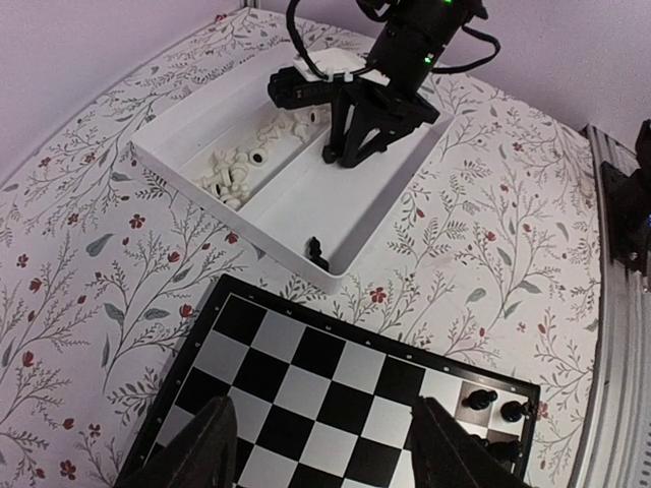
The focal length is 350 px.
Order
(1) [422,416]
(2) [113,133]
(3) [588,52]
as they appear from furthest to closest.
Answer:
(3) [588,52], (2) [113,133], (1) [422,416]

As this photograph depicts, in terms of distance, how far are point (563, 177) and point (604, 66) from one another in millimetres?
258

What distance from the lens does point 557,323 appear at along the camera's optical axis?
0.28 metres

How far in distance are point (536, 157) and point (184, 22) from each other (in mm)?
628

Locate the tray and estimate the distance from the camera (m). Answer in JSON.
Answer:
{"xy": [203, 112], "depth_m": 0.386}

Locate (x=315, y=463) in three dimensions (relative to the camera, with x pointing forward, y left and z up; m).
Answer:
(0.199, 0.004, -0.149)

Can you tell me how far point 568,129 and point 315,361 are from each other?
21.77 inches

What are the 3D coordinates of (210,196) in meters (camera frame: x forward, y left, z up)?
(0.284, 0.096, 0.036)

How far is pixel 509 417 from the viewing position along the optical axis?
0.709 feet

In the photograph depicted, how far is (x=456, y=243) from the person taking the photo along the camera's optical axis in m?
0.32

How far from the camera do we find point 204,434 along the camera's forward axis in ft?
0.23

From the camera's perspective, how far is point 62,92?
37.0 centimetres

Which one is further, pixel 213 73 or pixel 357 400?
pixel 213 73

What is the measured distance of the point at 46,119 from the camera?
36.5cm

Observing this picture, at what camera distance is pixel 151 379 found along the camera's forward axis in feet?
0.76

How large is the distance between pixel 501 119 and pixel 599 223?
0.677 ft

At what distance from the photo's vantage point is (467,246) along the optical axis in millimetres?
321

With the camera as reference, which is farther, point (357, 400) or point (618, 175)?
point (618, 175)
